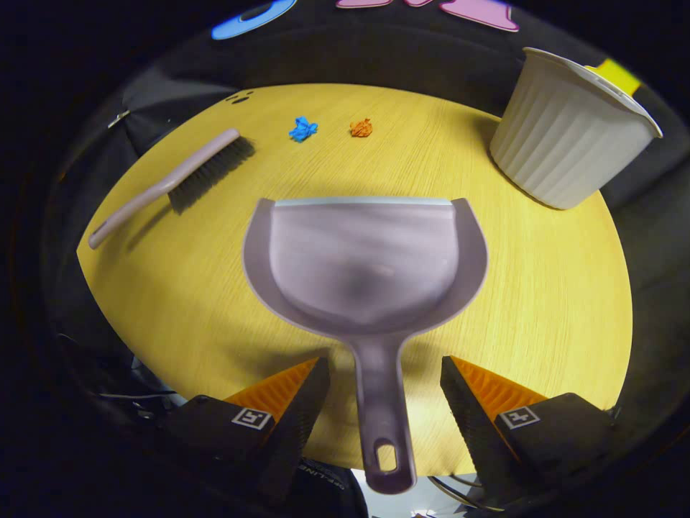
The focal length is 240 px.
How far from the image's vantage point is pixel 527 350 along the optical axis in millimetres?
148

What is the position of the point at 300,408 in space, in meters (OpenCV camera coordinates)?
(-0.026, 0.082, 0.090)

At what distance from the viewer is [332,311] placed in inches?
7.28

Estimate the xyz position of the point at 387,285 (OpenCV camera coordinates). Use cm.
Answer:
(3.6, 2.5, 19.0)

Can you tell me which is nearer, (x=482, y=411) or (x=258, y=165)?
(x=482, y=411)

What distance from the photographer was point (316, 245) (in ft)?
0.687

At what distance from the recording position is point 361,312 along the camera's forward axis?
0.598 ft

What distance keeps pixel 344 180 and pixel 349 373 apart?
0.750 ft

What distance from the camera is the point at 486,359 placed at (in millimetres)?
151

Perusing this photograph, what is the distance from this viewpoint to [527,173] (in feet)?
0.663

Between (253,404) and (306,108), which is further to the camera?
(306,108)

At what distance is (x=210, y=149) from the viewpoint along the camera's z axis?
0.229 metres

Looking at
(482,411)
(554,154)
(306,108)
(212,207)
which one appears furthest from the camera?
(306,108)

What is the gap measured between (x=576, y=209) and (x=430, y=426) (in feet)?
1.313

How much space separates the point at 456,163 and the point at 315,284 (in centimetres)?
25.6

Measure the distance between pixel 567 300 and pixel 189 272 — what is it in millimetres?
430

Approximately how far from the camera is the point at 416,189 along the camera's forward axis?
243mm

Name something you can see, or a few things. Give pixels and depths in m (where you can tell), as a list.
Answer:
- white ribbed garbage bin (567, 140)
- small broom (172, 180)
- yellow wooden desktop (549, 287): 0.172 m
- blue paper scrap (302, 129): 0.295 m
- orange scrap (361, 127): 0.290 m
- pale pink dustpan (366, 262): 0.200 m
